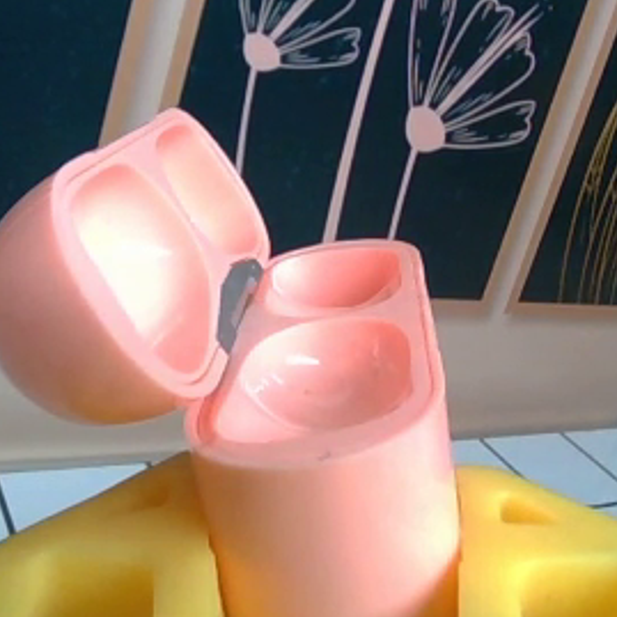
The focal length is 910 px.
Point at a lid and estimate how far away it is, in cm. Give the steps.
Location: (125, 244)
Endpoints: (65, 167), (187, 401)
Size in pixels = √((187 - 65)² + (401 - 167)²) = 264 px
Real size ≈ 2.2 cm
Depth = focal length × real size / size in pixels = 910 × 2.2 / 264 = 7.6 cm
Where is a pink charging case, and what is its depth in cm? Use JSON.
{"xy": [349, 544], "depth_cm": 6.6}
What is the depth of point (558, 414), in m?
0.862
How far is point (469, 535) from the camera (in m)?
0.074
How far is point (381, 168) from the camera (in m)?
0.655
